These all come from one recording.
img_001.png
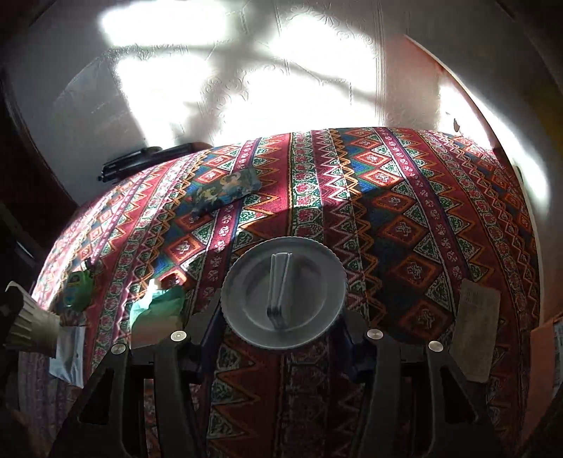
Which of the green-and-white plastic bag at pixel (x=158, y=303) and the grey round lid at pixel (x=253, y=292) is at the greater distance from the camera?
The green-and-white plastic bag
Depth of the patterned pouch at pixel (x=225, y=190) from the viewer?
Approx. 234 mm
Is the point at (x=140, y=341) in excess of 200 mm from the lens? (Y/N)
N
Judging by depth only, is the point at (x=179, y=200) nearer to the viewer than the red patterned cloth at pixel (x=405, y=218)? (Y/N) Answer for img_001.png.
N
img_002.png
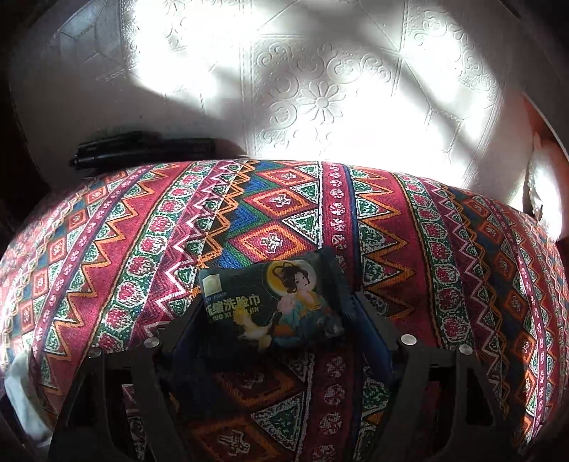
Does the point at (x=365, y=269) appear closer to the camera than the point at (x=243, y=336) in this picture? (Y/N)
N
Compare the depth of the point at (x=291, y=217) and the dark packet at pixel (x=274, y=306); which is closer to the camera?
The dark packet at pixel (x=274, y=306)
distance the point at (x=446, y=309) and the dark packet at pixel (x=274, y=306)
Approx. 113 mm
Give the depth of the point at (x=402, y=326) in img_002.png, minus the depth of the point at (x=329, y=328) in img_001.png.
26 mm
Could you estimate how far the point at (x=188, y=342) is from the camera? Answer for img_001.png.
Approx. 73 mm
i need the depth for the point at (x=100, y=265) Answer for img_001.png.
Approx. 226 mm
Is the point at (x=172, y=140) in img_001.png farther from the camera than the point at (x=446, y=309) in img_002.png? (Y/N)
Y
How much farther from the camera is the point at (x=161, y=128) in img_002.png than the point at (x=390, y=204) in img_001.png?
67 mm
